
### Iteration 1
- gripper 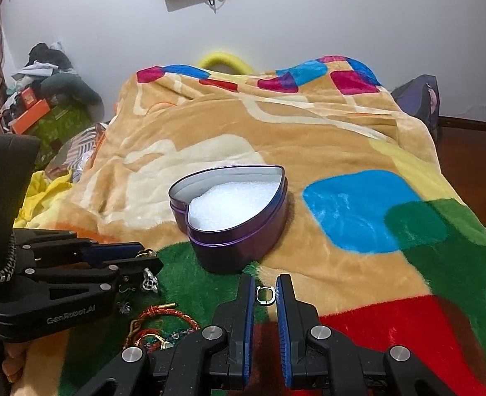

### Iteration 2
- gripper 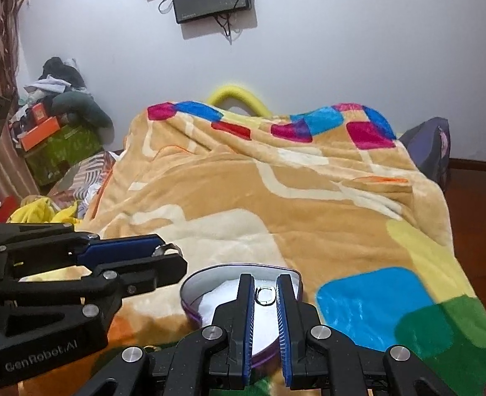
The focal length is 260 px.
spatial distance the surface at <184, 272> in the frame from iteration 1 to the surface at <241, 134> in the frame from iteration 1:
203mm.
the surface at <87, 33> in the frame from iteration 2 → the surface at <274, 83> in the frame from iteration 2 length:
1329mm.

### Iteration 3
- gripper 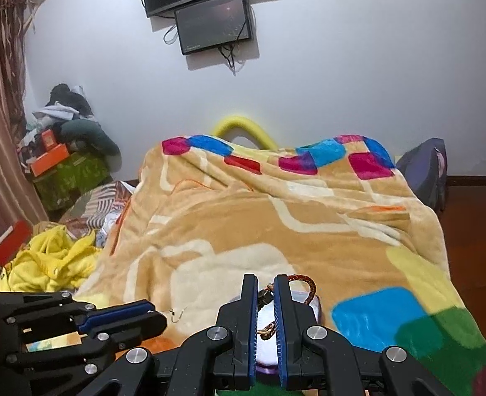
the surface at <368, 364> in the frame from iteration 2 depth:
58mm.
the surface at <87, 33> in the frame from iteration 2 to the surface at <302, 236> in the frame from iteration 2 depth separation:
959mm.
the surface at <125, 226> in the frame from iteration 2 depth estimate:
332mm.
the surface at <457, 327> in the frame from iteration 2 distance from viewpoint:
143mm.
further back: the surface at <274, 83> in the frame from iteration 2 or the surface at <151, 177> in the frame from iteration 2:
The surface at <274, 83> in the frame from iteration 2.
